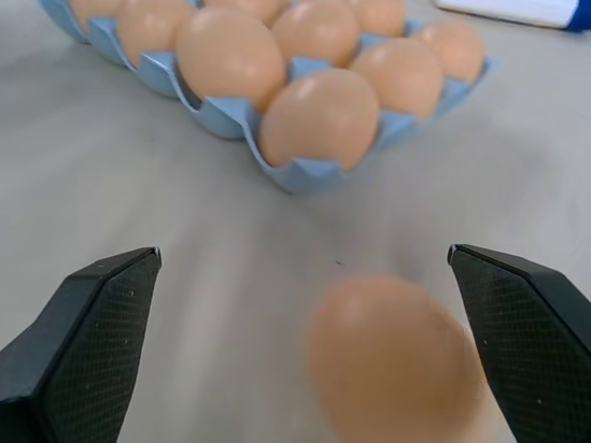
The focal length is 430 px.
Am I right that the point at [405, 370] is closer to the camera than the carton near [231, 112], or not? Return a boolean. true
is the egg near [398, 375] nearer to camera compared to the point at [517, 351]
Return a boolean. false
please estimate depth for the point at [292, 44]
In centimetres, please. approximately 20.2 cm
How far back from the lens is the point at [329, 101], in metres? approximately 0.159 m
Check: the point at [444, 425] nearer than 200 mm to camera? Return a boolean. true
